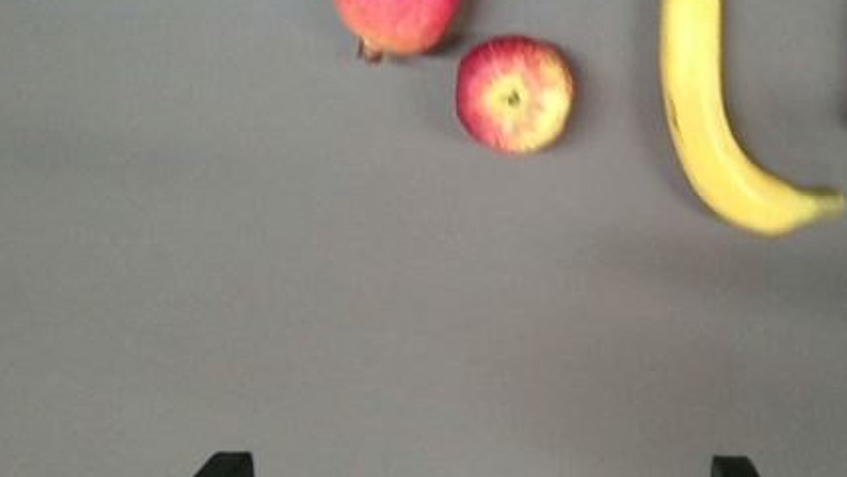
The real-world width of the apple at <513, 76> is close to 0.07 m.
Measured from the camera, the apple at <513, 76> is 0.46 m away.
